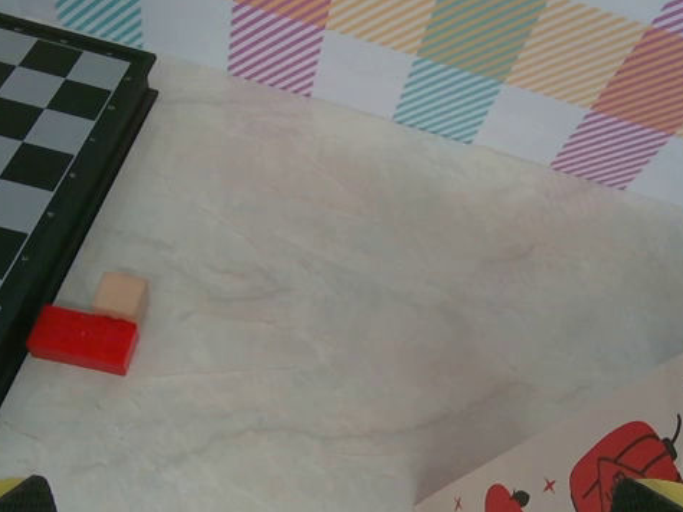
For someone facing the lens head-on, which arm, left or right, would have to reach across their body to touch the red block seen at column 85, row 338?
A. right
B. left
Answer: B
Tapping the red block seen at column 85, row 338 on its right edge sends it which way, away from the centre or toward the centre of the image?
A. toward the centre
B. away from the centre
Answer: B
